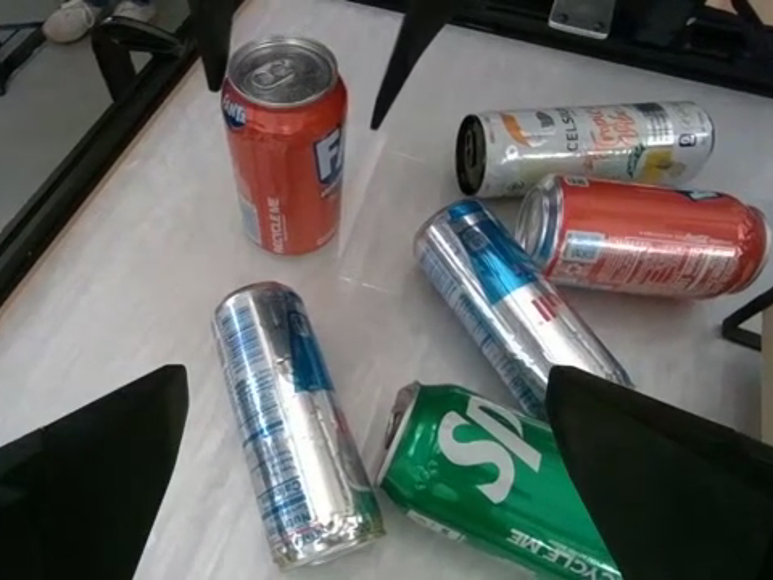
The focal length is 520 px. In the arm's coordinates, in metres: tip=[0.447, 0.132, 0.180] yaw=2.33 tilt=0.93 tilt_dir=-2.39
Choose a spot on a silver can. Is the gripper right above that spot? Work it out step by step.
Silver can: pixel (313, 488)
Where the gripper would land: (338, 507)
Offset right in the picture ≈ -0.010 m
Offset up in the picture ≈ 0.008 m
Picture right, in the arm's axes = (cos(yaw), sin(yaw)) = (cos(2.33), sin(2.33)) = (-0.688, 0.725)
Picture up, in the arm's axes = (-sin(yaw), cos(yaw)) = (-0.725, -0.688)
Move = offset right × picture right + offset up × picture up = -0.010 × (-0.688, 0.725) + 0.008 × (-0.725, -0.688) = (0.001, -0.013) m
New position = tip + move = (0.447, 0.132) + (0.001, -0.013) = (0.448, 0.119) m
Length of the move = √(0.001² + (-0.013)²) = 0.013 m
Lined up (within 0.02 m)? 0.013 < 0.02, so yes
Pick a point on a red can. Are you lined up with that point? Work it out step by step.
Red can: pixel (284, 91)
Where the gripper would land: (338, 507)
Offset right in the picture ≈ -0.025 m
Offset up in the picture ≈ 0.173 m
Picture right, in the arm's axes = (cos(yaw), sin(yaw)) = (cos(2.33), sin(2.33)) = (-0.688, 0.725)
Picture up, in the arm's axes = (-sin(yaw), cos(yaw)) = (-0.725, -0.688)
Move = offset right × picture right + offset up × picture up = -0.025 × (-0.688, 0.725) + 0.173 × (-0.725, -0.688) = (-0.108, -0.137) m
New position = tip + move = (0.447, 0.132) + (-0.108, -0.137) = (0.339, -0.005) m
Length of the move = √((-0.108)² + (-0.137)²) = 0.174 m
Lined up (within 0.02 m)? 0.174 ≥ 0.02, so no
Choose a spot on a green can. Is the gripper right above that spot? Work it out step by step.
Green can: pixel (474, 476)
Where the gripper would land: (338, 507)
Offset right in the picture ≈ 0.056 m
Offset up in the picture ≈ 0.011 m
Picture right, in the arm's axes = (cos(yaw), sin(yaw)) = (cos(2.33), sin(2.33)) = (-0.688, 0.725)
Picture up, in the arm's axes = (-sin(yaw), cos(yaw)) = (-0.725, -0.688)
Move = offset right × picture right + offset up × picture up = 0.056 × (-0.688, 0.725) + 0.011 × (-0.725, -0.688) = (-0.047, 0.033) m
New position = tip + move = (0.447, 0.132) + (-0.047, 0.033) = (0.400, 0.165) m
Length of the move = √((-0.047)² + 0.033²) = 0.057 m
Lined up (within 0.02 m)? 0.057 ≥ 0.02, so no
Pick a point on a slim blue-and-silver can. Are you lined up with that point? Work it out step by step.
Slim blue-and-silver can: pixel (530, 332)
Where the gripper would land: (338, 507)
Offset right in the picture ≈ 0.100 m
Offset up in the picture ≈ 0.086 m
Picture right, in the arm's axes = (cos(yaw), sin(yaw)) = (cos(2.33), sin(2.33)) = (-0.688, 0.725)
Picture up, in the arm's axes = (-sin(yaw), cos(yaw)) = (-0.725, -0.688)
Move = offset right × picture right + offset up × picture up = 0.100 × (-0.688, 0.725) + 0.086 × (-0.725, -0.688) = (-0.131, 0.013) m
New position = tip + move = (0.447, 0.132) + (-0.131, 0.013) = (0.316, 0.145) m
Length of the move = √((-0.131)² + 0.013²) = 0.132 m
Lined up (within 0.02 m)? 0.132 ≥ 0.02, so no
